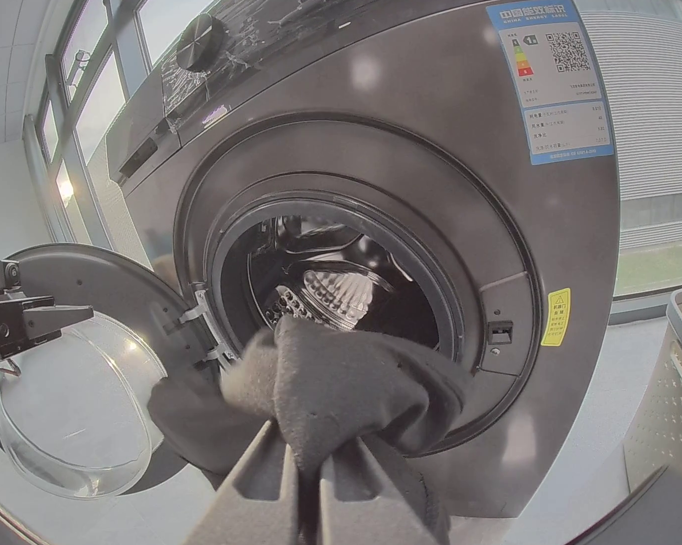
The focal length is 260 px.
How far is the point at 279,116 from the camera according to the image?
19.0cm

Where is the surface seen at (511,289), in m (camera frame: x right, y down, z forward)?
(0.138, 0.014, 0.192)

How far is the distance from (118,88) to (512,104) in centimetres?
203.7

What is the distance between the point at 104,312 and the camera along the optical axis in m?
0.261

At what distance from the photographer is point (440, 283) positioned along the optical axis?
21.2cm

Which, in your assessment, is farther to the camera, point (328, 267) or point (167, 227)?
point (328, 267)

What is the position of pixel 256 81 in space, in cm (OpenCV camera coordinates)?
(-6.6, -16.1, 17.8)

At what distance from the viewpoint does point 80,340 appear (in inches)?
8.90

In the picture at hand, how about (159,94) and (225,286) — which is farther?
(225,286)

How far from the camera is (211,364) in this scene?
363 millimetres

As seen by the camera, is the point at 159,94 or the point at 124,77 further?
the point at 124,77

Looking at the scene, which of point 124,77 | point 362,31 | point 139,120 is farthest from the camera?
point 124,77

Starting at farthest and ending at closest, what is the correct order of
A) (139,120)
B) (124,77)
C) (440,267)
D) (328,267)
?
(124,77)
(328,267)
(139,120)
(440,267)

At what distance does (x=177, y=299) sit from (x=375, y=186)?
314mm

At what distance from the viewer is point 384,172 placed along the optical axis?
7.59 inches

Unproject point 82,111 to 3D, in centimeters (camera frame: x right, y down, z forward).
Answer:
(-210.0, -135.6, 126.1)

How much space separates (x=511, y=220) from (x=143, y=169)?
0.420m

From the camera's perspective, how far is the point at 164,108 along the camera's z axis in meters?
0.213

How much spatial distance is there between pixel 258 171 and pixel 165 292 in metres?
0.230

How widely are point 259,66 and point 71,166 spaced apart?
2.808 meters

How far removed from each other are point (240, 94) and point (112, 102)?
6.318 feet

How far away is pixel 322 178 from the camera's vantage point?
0.214m

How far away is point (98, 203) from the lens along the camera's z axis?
160.4cm
